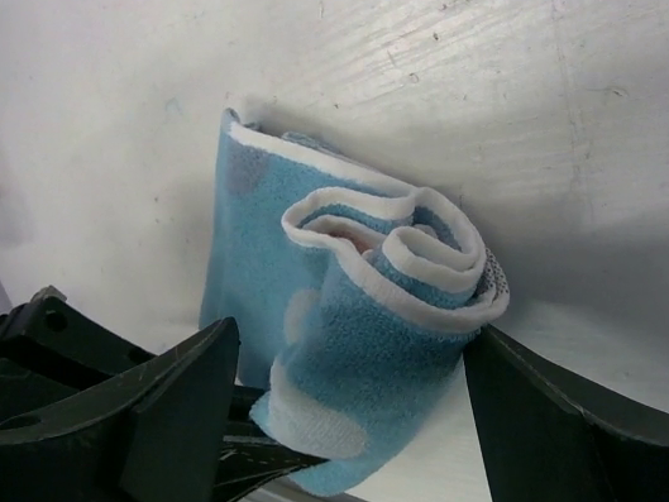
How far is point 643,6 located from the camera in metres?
0.112

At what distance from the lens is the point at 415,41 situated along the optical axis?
0.152m

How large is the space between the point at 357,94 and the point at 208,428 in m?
0.117

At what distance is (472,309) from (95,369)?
137 mm

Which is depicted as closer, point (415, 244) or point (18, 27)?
point (415, 244)

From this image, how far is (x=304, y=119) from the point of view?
0.194m

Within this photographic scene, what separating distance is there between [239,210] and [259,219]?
12mm

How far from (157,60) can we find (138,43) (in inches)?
0.61

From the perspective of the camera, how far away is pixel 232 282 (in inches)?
9.06

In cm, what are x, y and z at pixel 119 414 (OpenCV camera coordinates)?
(-3.4, 2.6, 7.8)

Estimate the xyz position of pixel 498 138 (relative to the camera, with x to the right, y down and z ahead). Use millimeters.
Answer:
(48, -33, 145)

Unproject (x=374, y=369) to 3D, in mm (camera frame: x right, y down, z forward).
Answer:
(12, 34, 141)

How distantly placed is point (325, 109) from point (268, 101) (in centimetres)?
3.0

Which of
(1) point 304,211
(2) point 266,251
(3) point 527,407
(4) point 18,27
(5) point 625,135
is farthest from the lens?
(4) point 18,27

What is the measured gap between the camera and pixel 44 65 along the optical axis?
1.074ft

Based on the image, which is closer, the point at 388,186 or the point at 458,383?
the point at 388,186

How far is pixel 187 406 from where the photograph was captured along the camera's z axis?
104 millimetres

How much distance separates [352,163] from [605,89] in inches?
3.14

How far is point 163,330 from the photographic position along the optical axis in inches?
14.27

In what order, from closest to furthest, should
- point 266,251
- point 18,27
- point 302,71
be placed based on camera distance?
point 302,71 < point 266,251 < point 18,27

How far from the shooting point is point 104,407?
0.081 m

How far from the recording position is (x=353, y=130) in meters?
0.180

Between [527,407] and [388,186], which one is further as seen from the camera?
[388,186]
